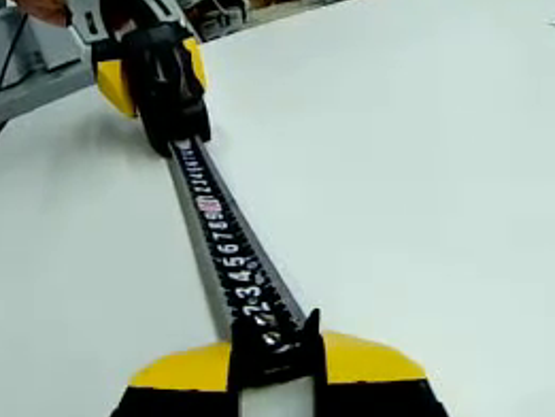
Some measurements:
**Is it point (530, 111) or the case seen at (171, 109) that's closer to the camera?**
Point (530, 111) is closer.

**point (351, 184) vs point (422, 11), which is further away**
Point (422, 11), I'd say.

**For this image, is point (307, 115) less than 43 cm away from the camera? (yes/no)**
Yes

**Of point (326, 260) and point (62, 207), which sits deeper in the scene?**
Point (62, 207) sits farther back.

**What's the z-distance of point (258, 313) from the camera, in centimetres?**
It's 13.8 cm away.

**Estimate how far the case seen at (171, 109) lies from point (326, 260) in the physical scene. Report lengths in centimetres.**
Around 16.8 cm, point to point.

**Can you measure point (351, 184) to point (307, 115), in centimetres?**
About 10.4 cm apart.

